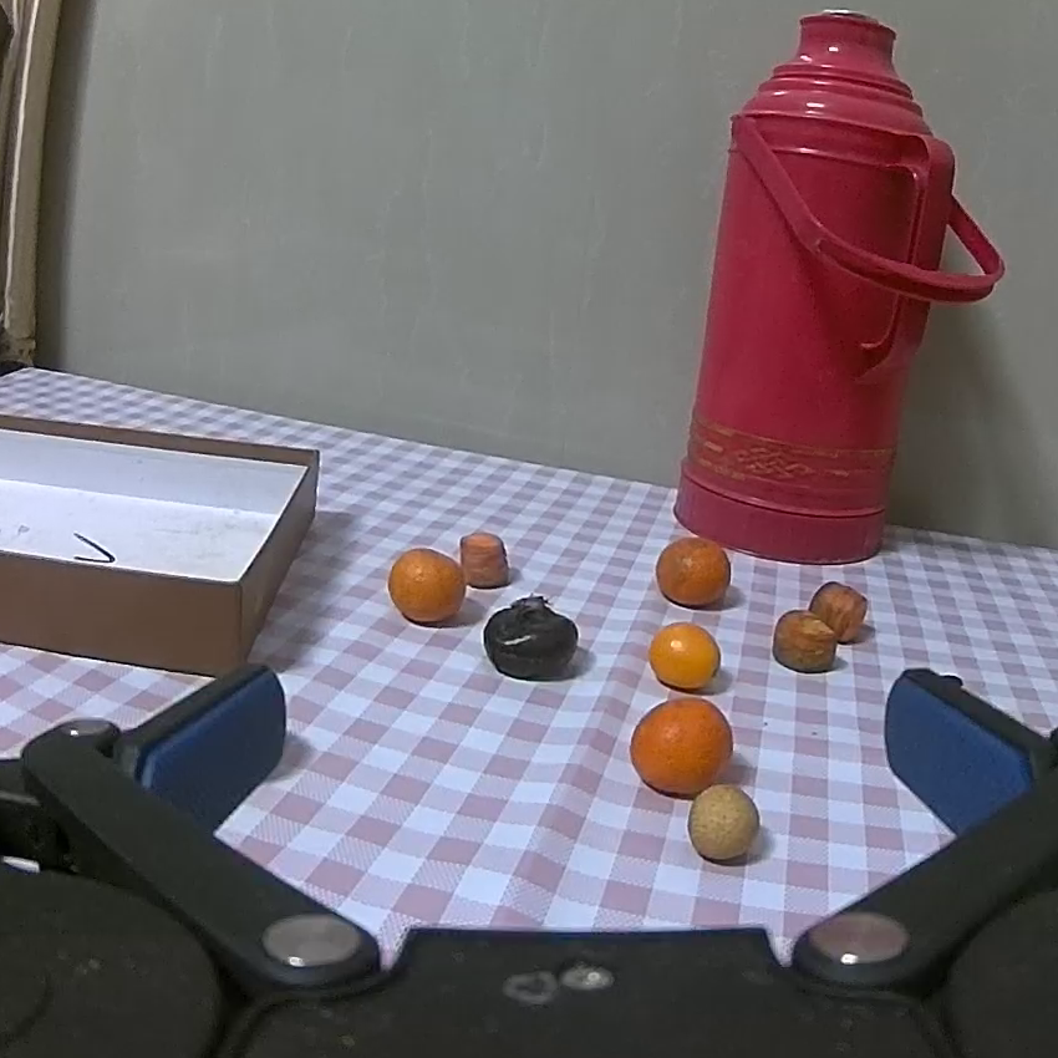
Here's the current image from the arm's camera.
If a sheet were pulled sideways across the picture so it covered the larger orange at pixel [683, 742] before the red thermos flask, which side would it come from, right or left? -> Left
If the red thermos flask and the small tan fruit at pixel [725, 820] were lined up directly in front of the lens without changing how far each is from it, which would stay fully visible, the small tan fruit at pixel [725, 820] or the red thermos flask? -> The small tan fruit
If this photo were flipped upside down, would the larger orange at pixel [683, 742] appear above the red thermos flask? -> Yes
Suppose a tracker confused the two and placed the red thermos flask at the larger orange at pixel [683, 742]'s location. In the image, is its error toward the right or left? -> Left
Suppose a light puff of air blows the small tan fruit at pixel [725, 820] slightly toward the camera's right. Do the small tan fruit at pixel [725, 820] and the dark fruit at pixel [532, 641] end up further apart or closer together? -> Further apart
Would a student be correct in claiming the camera is closer to the red thermos flask than to the small tan fruit at pixel [725, 820]? -> No
